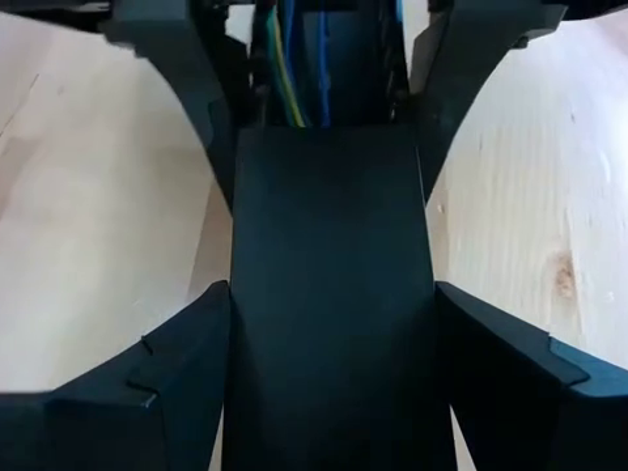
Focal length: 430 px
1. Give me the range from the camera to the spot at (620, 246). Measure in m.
0.159 m
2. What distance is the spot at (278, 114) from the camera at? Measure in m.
0.129 m
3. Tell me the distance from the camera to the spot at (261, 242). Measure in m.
0.099 m
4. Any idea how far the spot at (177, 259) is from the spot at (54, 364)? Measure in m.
0.054 m
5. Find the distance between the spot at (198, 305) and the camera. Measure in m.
0.089 m
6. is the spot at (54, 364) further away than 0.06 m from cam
yes
